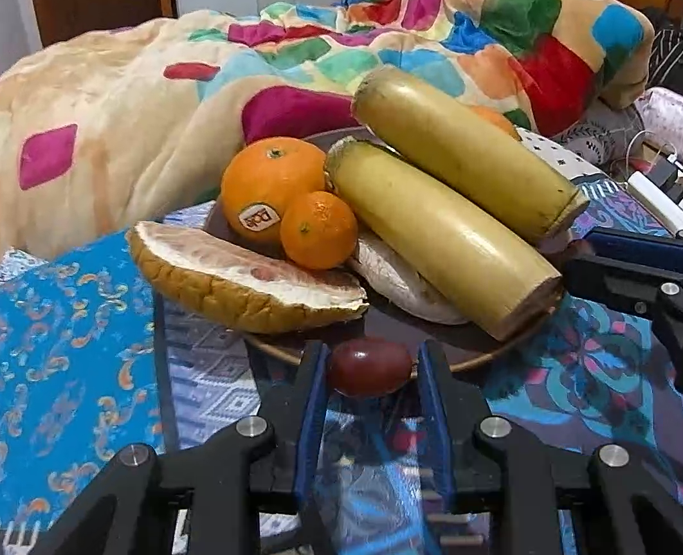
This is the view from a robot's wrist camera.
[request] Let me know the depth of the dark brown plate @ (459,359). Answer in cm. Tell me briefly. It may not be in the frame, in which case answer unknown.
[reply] It's 13.8cm away.
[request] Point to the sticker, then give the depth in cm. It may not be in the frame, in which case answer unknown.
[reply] (258,218), 17.8cm
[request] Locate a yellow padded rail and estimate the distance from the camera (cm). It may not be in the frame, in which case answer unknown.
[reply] unknown
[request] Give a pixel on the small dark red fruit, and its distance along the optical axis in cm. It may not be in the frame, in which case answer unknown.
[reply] (370,366), 11.3cm
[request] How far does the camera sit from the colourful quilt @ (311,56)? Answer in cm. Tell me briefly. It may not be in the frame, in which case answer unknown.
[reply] Looks like 51.8cm.
